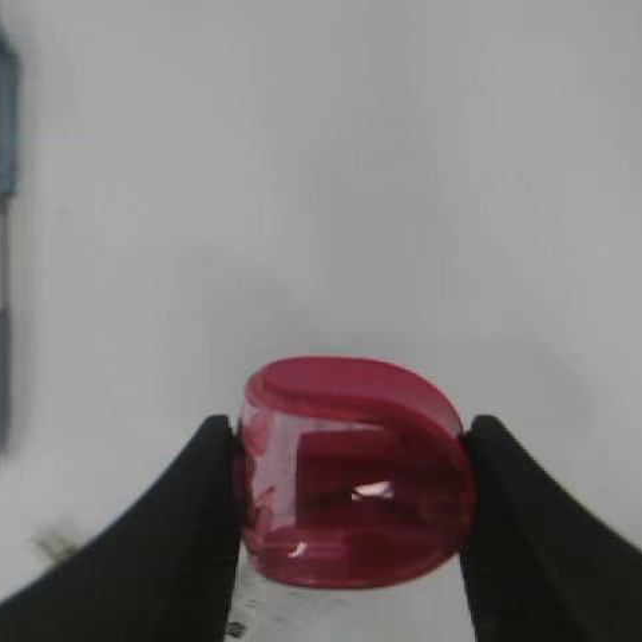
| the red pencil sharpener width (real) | 3.6 cm |
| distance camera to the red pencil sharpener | 10.4 cm |
